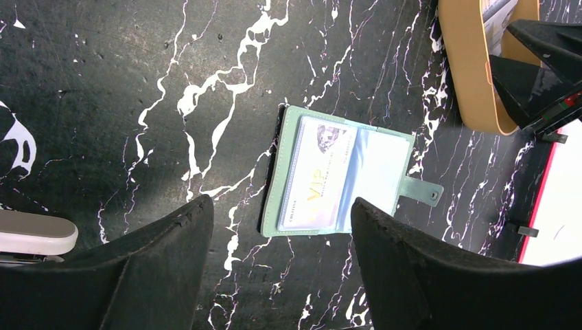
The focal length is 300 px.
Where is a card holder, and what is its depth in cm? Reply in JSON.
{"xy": [375, 180], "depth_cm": 28.0}
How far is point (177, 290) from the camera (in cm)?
10.1
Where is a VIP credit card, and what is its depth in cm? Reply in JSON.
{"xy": [324, 144], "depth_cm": 24.0}
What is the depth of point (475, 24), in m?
0.258
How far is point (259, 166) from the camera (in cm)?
22.4
